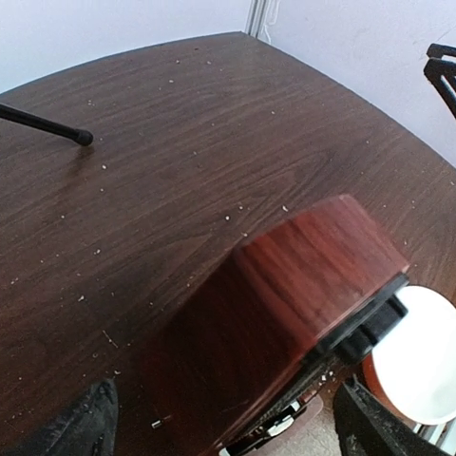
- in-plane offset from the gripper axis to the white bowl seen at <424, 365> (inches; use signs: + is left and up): -7.0, -4.6
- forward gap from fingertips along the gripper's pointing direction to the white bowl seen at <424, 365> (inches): 4.1
